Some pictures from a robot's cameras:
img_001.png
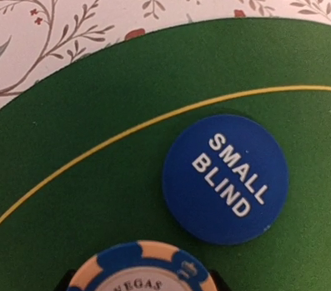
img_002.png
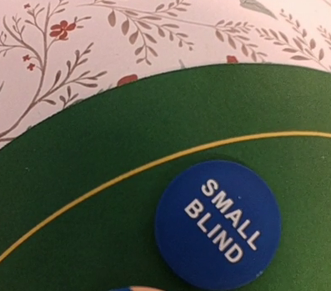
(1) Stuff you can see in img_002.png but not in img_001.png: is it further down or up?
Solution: up
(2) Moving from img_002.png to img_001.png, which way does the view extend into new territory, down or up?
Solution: down
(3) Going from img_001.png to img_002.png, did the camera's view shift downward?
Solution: no
